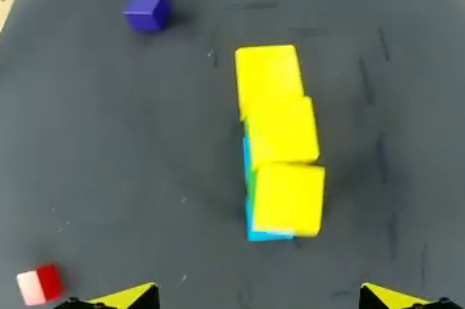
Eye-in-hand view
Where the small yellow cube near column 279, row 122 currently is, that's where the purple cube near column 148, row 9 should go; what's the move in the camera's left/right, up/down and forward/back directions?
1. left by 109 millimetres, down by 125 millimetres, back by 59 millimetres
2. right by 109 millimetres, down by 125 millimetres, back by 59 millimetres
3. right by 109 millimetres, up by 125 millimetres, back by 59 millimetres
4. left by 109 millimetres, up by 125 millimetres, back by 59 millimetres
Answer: 2.
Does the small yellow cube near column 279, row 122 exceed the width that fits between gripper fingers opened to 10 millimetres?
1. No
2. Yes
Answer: 2.
